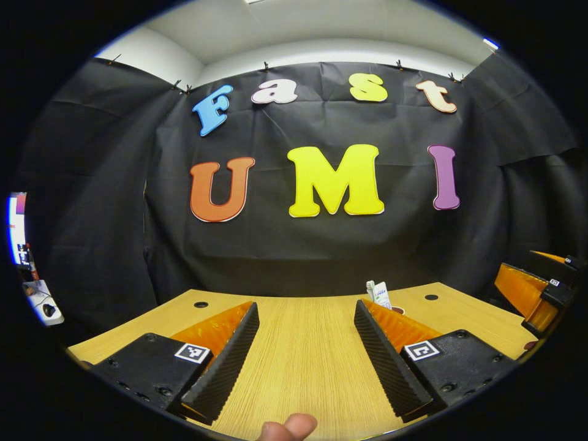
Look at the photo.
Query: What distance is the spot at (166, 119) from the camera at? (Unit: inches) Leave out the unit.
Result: 20.7
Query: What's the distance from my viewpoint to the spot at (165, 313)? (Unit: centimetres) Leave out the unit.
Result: 36.5
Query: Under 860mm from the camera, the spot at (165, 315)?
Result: yes
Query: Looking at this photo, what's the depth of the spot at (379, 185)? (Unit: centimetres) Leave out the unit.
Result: 47.9
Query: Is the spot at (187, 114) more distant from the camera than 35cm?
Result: yes
